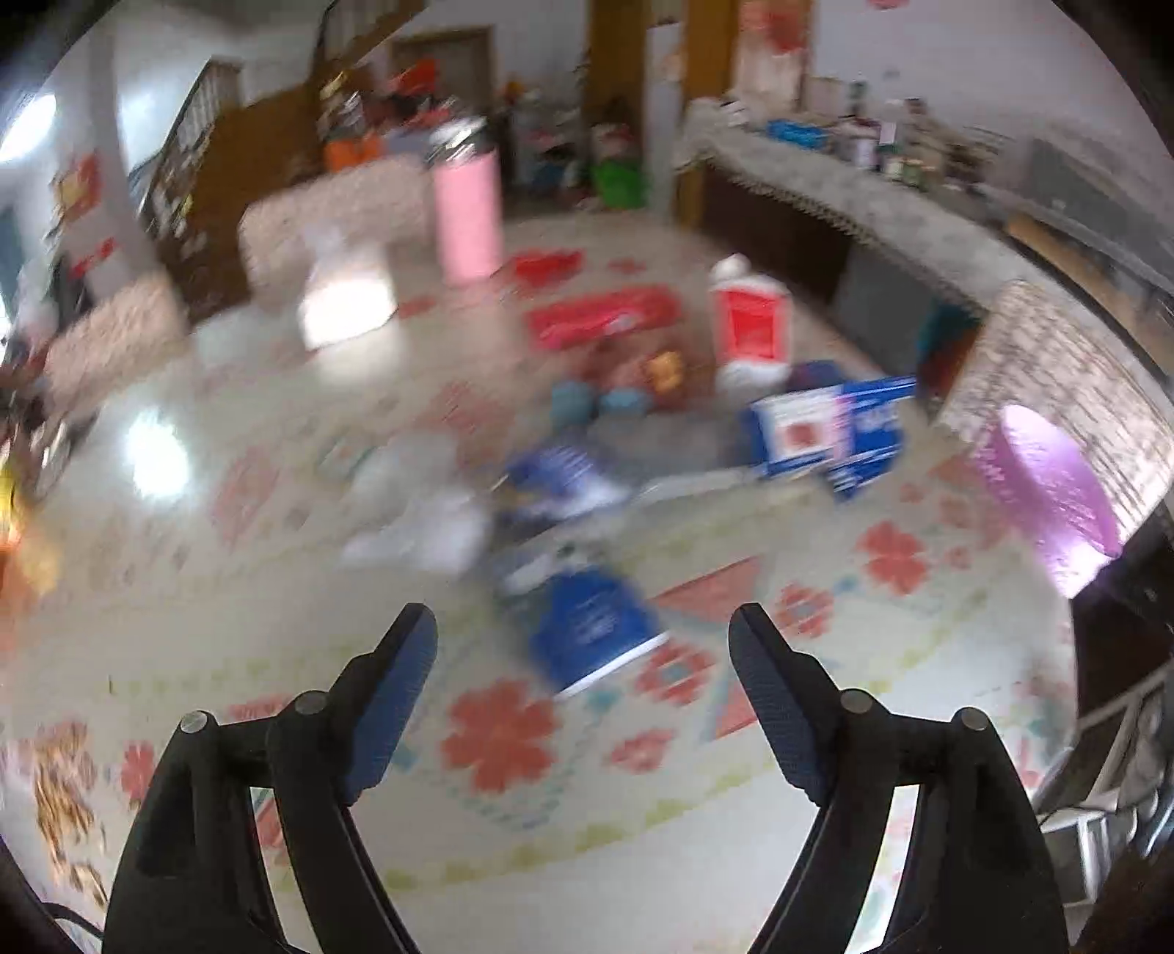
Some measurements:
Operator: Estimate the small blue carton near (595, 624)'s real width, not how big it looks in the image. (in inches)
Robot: Around 2.0 inches across.
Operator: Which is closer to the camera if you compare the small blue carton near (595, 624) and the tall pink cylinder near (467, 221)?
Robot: The small blue carton.
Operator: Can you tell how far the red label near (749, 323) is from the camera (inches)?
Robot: Looks like 11.3 inches.
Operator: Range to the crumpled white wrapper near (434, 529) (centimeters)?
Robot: I'd say 21.9 centimeters.
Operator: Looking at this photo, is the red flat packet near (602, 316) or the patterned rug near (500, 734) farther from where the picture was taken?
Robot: Farther: the red flat packet
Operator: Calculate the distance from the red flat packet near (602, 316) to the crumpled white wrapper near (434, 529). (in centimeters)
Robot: Estimated: 24.1 centimeters.
